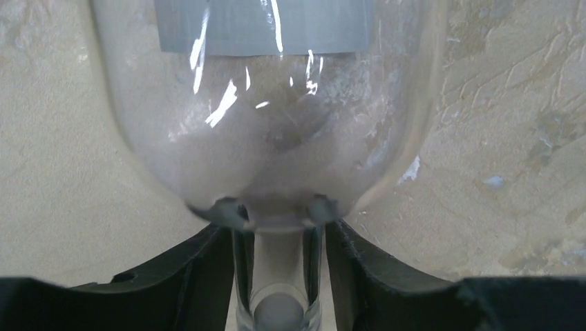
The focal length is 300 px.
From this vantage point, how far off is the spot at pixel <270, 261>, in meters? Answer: Depth: 0.163 m.
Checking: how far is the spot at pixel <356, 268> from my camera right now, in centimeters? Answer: About 8.0 cm.
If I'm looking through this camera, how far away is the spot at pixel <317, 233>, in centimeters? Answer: Roughly 15.7 cm from the viewpoint.
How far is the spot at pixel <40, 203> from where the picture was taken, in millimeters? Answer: Looks like 156 mm.
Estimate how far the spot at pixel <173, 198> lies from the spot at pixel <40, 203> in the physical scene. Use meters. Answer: About 0.072 m, straight-line.
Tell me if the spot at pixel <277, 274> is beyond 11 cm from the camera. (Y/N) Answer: Y
